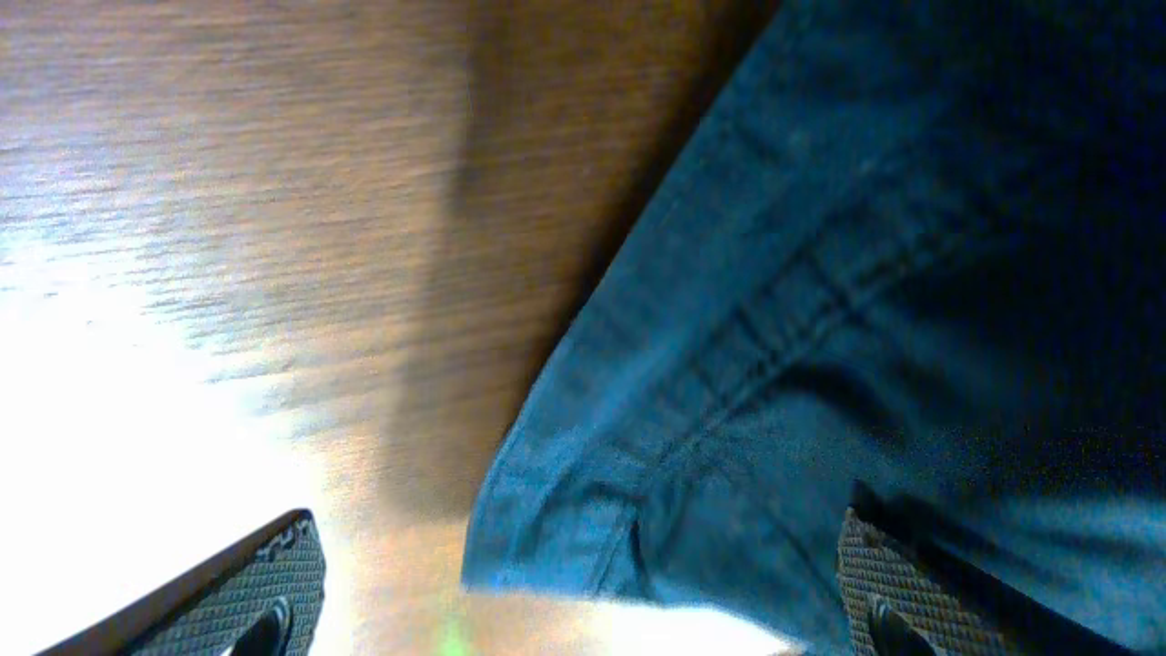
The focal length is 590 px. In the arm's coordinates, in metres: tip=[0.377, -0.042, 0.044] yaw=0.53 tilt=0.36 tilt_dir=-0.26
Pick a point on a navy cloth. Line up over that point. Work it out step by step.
Navy cloth: pixel (871, 317)
Spot straight below the gripper: (521, 323)
Gap right in the image ≈ 0.078 m
Gap up in the image ≈ 0.003 m
Image right, in the arm's axes = (cos(yaw), sin(yaw)) = (cos(0.53), sin(0.53)) = (0.863, 0.506)
Image up, in the arm's axes = (-sin(yaw), cos(yaw)) = (-0.506, 0.863)
Move = gap right × image right + gap up × image up = 0.078 × (0.863, 0.506) + 0.003 × (-0.506, 0.863) = (0.066, 0.042) m
New position = tip + move = (0.377, -0.042) + (0.066, 0.042) = (0.443, 0.000) m
Length of the move = √(0.066² + 0.042²) = 0.078 m
Already lined up (within 0.02 m)? 0.078 ≥ 0.02, so no
